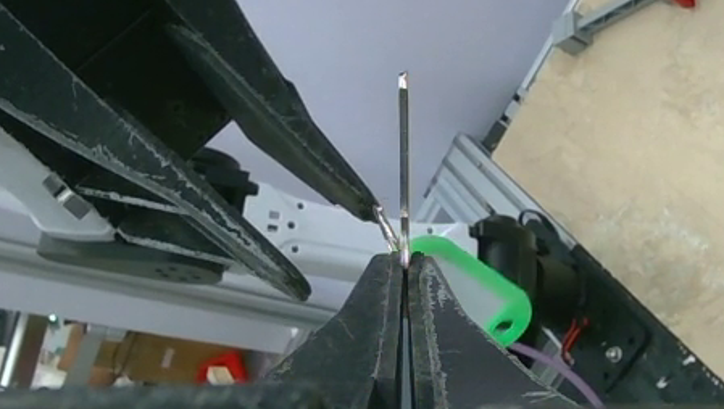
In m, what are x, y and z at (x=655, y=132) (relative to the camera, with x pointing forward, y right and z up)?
(0.644, 0.279, 0.068)

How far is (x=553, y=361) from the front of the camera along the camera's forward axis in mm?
645

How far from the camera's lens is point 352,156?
0.886 m

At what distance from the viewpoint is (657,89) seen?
2.144ft

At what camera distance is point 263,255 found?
7.14 inches

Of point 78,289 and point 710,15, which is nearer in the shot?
point 710,15

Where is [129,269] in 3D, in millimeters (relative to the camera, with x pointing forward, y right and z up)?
(520, -166, -47)

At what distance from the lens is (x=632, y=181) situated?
65.3cm

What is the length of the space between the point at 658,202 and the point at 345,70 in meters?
0.385

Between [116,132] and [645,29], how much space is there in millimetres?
637

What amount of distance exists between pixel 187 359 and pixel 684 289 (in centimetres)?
99.2

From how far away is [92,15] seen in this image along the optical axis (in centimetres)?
19.5

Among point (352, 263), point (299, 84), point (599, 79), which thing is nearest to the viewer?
point (352, 263)

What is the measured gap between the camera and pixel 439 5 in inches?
31.73

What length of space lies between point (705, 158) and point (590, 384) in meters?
0.227

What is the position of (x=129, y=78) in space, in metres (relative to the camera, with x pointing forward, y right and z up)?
(0.209, -0.067, 0.037)

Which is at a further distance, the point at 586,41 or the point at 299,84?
the point at 299,84

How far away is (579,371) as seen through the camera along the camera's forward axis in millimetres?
642

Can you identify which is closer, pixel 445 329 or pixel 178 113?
pixel 445 329

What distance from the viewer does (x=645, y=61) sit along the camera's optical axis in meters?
0.675

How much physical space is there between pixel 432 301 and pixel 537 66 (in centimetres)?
78.0

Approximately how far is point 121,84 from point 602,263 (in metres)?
0.551

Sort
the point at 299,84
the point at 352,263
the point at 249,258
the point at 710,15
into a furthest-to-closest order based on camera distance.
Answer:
the point at 299,84
the point at 710,15
the point at 352,263
the point at 249,258
